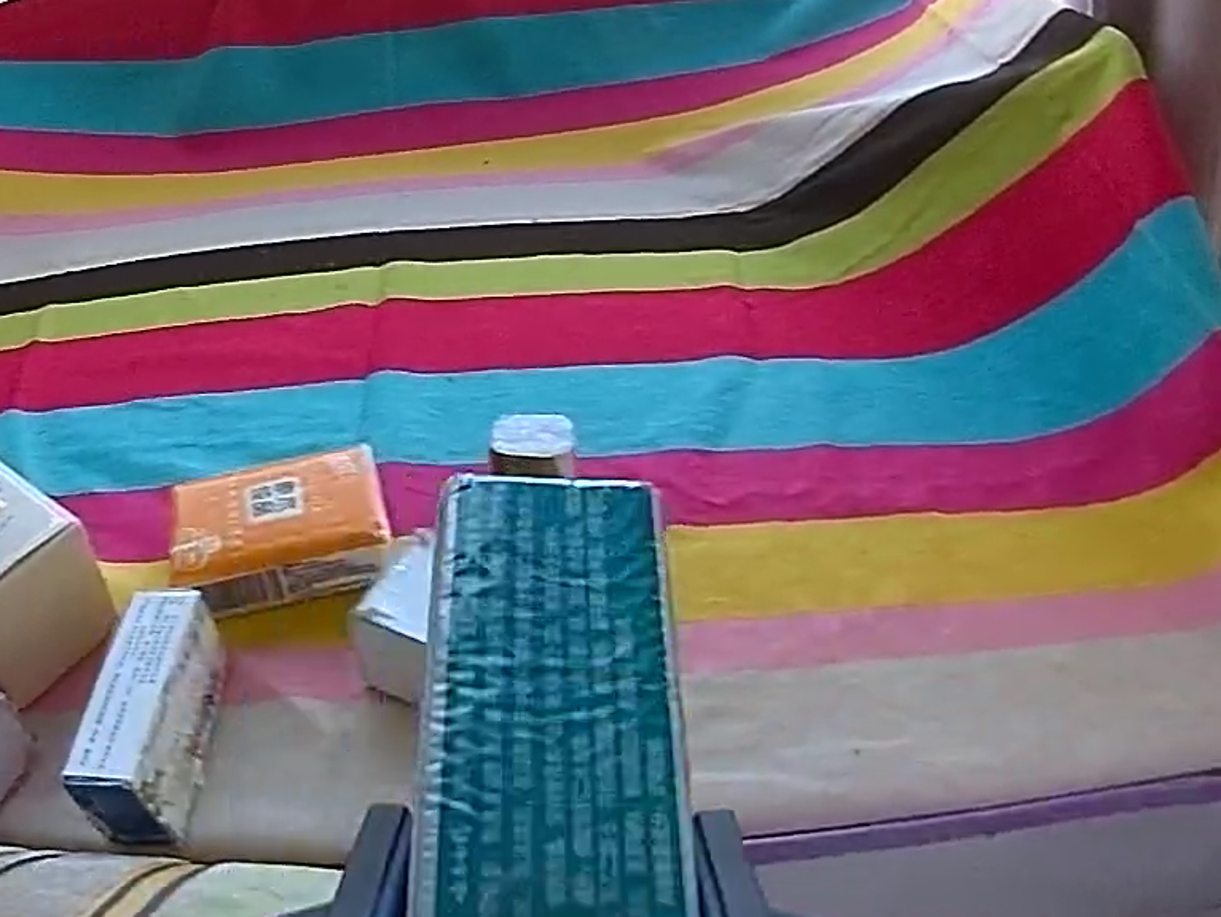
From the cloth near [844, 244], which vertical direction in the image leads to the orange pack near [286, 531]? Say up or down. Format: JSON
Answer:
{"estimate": "down"}
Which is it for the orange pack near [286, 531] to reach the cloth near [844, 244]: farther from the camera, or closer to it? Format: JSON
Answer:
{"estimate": "farther"}
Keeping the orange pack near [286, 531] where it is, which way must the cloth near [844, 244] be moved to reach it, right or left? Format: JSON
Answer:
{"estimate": "left"}
